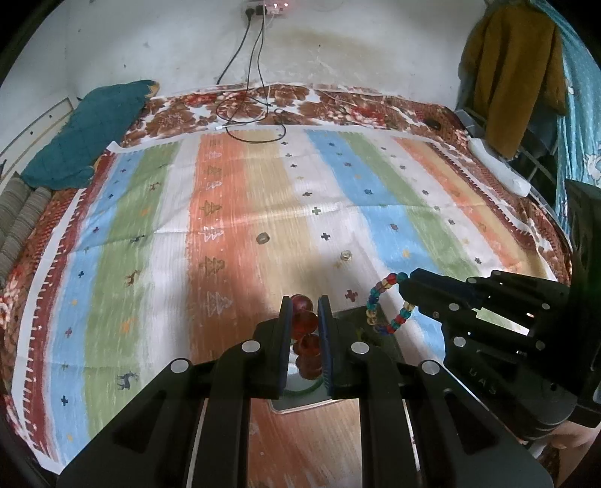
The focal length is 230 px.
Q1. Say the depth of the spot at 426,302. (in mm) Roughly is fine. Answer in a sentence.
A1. The camera is 133 mm from the spot at 426,302.

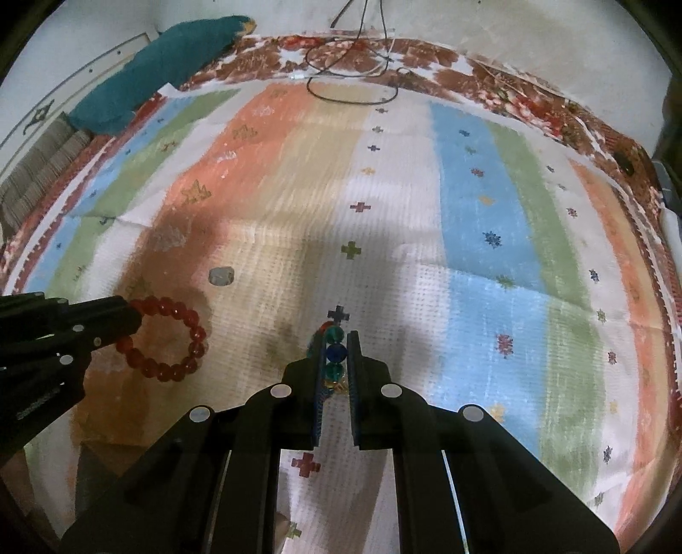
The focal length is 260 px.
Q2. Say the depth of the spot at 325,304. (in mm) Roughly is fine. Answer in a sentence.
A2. The camera is 200 mm from the spot at 325,304.

